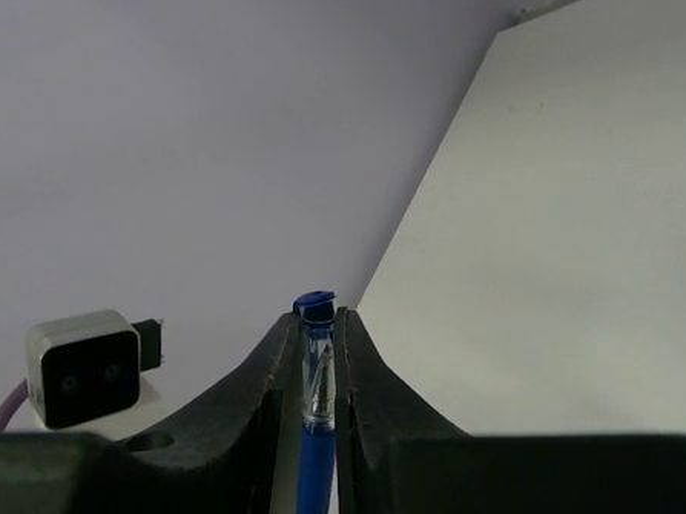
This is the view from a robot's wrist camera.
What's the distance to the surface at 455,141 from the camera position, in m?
0.744
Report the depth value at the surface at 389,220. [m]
0.778
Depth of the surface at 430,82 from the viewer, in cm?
76.9
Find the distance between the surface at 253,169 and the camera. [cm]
71.5
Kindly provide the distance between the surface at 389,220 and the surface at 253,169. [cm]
18.4
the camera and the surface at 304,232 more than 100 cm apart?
No
